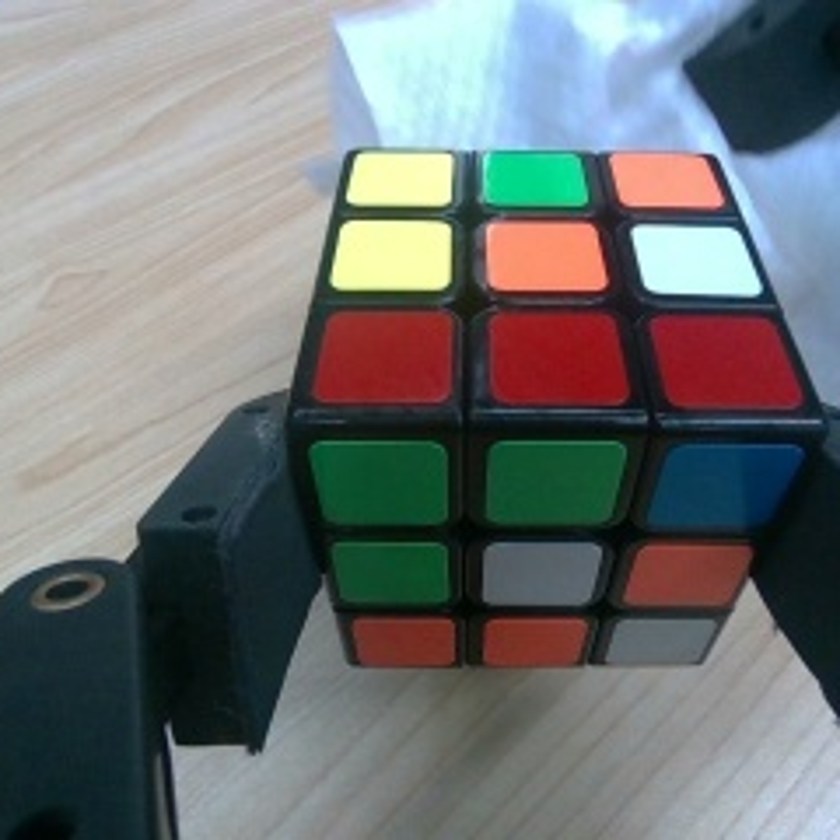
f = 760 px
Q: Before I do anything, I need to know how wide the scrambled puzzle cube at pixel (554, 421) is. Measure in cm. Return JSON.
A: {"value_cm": 5.1}
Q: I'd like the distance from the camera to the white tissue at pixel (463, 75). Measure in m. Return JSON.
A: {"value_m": 0.128}
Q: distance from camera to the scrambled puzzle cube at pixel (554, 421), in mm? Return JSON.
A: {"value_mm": 73}
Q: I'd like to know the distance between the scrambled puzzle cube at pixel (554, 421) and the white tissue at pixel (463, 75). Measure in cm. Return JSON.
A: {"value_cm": 8.1}
